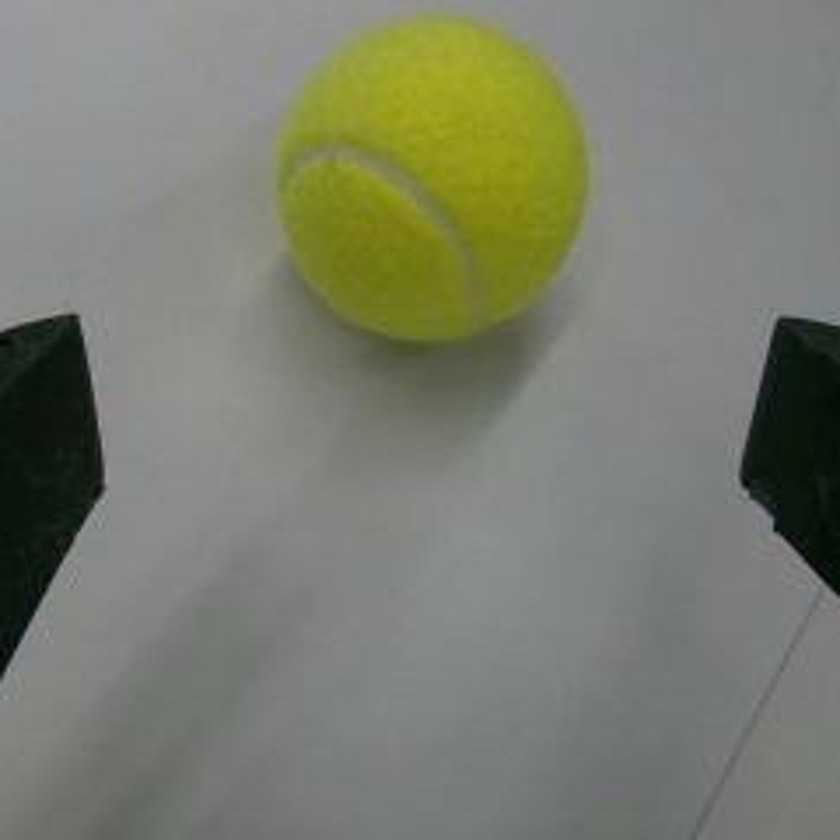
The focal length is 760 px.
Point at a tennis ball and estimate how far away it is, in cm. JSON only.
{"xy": [432, 180], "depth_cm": 13.7}
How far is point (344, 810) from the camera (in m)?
0.140
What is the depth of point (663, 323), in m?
0.201
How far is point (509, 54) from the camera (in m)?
0.143
